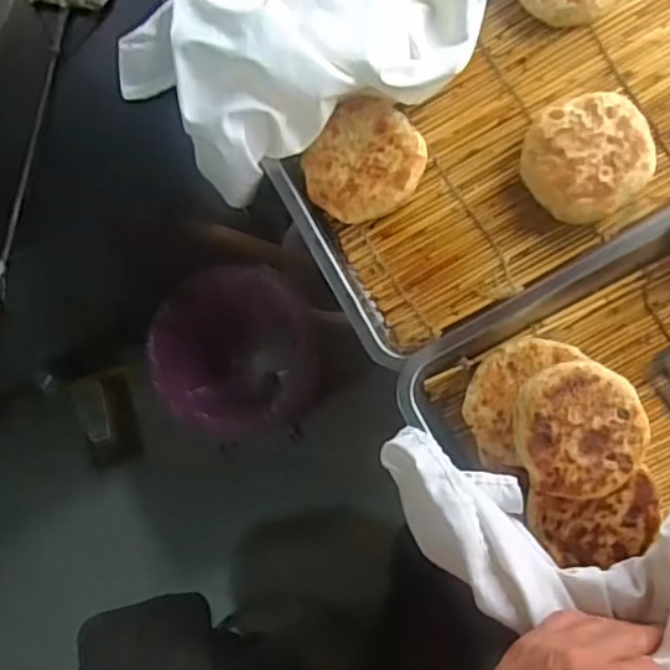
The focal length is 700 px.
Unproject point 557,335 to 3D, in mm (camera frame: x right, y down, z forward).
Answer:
(174, 3, 533)

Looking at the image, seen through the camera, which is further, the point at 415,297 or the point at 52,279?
the point at 52,279

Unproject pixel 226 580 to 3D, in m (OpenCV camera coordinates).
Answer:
(-0.194, 0.447, 1.220)

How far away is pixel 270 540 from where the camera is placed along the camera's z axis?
1220 millimetres

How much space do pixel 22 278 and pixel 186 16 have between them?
0.814 metres

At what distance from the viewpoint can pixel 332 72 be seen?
0.548 m

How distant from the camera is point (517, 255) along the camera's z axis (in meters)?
0.561

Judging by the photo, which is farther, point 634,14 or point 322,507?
point 322,507

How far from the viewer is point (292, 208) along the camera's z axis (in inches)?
22.89

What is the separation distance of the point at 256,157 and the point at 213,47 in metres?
0.078

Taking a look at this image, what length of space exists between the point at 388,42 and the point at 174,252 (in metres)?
0.628

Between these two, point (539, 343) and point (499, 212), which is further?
point (499, 212)

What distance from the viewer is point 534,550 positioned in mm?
449

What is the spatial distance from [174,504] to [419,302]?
0.875m

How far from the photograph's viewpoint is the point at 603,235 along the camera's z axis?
543 mm

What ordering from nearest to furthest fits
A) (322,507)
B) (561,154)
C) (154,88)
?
(561,154), (154,88), (322,507)

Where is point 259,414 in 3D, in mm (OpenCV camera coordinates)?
(-126, 146, 1214)

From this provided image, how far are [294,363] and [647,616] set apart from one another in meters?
0.843

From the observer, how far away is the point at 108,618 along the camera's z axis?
0.905 m

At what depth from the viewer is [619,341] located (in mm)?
527

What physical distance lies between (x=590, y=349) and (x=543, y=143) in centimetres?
15.9

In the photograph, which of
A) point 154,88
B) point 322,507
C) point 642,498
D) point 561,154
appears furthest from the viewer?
point 322,507

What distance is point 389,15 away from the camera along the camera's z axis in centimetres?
57.0
